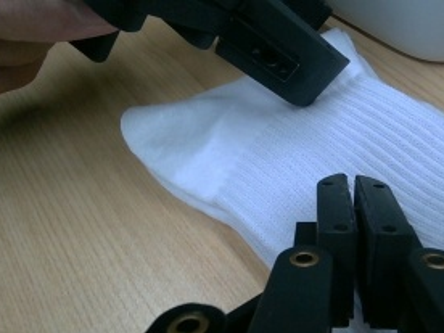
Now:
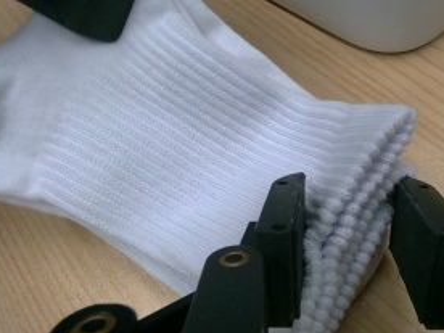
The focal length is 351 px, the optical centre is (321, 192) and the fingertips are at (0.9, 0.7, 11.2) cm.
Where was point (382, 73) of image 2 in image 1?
[431, 82]
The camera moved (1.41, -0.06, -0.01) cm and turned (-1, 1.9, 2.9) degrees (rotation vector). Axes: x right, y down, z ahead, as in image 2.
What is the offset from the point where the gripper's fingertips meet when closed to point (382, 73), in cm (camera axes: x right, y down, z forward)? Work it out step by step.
Match in image 1: (431, 82)
Lens distortion: small
Without the rotation = (431, 82) rotated by (1, -1.9, -2.9) degrees = (413, 71)
Parallax in x = 413 − 382 = 31 px
Pixels from centre = 413 − 321 = 92 px
Depth = (focal length × move right − pixels from centre × move ahead) / parallax = (351 × 1.41 − 92 × (-0.01)) / 31 = (494.91 − (-0.92)) / 31 = 495.83 / 31 = 16.0 cm
Right of the camera = (x − centre x) × depth / focal length = (382 − 321) × 16.0 / 351 = 2.8 cm
Down from the camera = (y − centre y) × depth / focal length = (73 − 192) × 16.0 / 351 = -5.4 cm
Offset = (right, down, depth) − fingertips = (2.8, -5.4, 16.0) − (0.9, 0.7, 11.2) = (1.9, -6.1, 4.8) cm
Between the fingers? no
